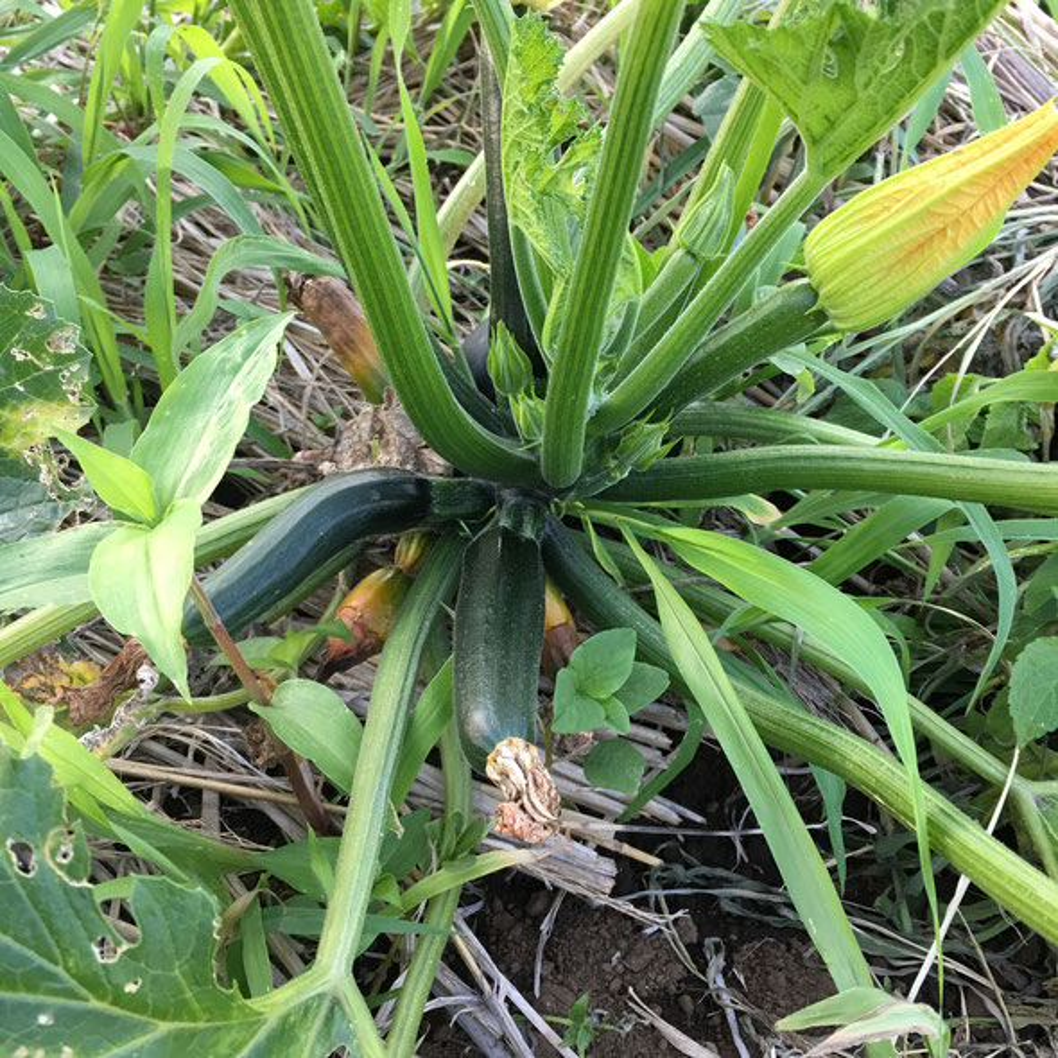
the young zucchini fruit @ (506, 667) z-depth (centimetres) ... 73.0
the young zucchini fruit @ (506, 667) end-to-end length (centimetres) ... 14.9
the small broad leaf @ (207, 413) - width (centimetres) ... 3.4
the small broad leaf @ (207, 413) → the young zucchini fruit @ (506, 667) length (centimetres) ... 18.2
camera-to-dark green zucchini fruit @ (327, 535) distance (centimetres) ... 75.2
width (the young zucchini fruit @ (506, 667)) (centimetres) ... 3.9
